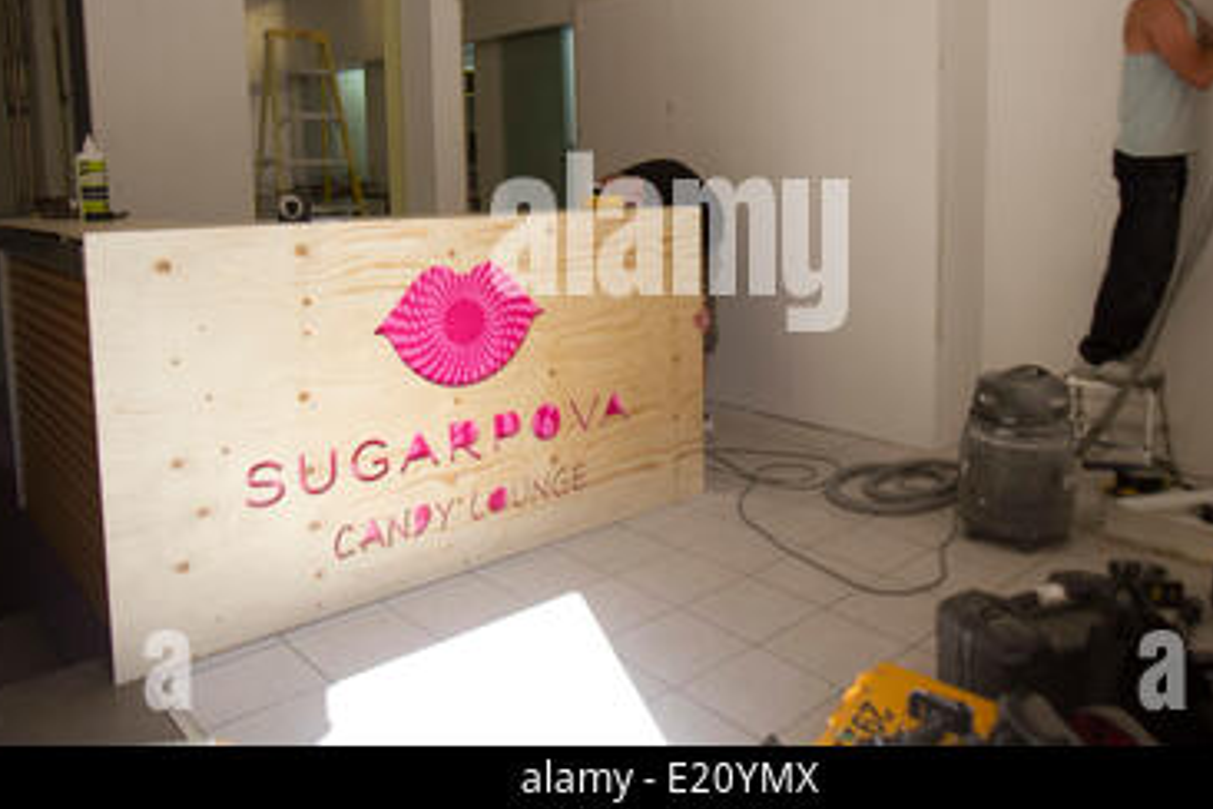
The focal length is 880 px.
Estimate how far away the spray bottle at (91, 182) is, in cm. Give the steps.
Opposite edges: (89, 132), (99, 219)
True span ≈ 25.0 cm
Span in the image = √((99 − 89)² + (219 − 132)²) = 88 px
Depth = focal length × true span ÷ span in the image = 880 × 25.0 ÷ 88 = 250.0 cm
